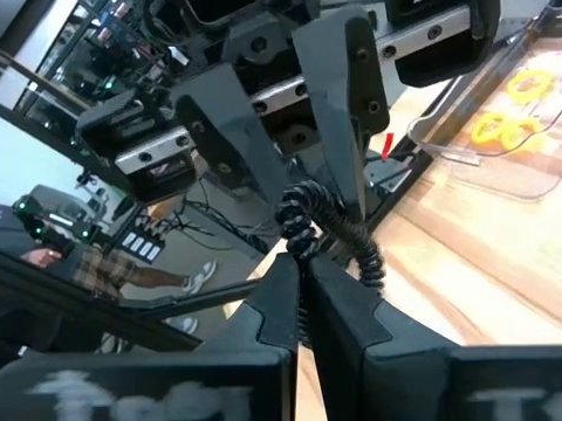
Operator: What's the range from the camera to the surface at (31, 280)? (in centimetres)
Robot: approx. 45.6 centimetres
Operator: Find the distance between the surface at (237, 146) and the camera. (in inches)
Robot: approx. 5.5 inches
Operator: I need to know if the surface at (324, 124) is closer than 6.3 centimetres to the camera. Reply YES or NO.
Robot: NO
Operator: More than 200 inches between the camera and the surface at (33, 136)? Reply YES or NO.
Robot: NO
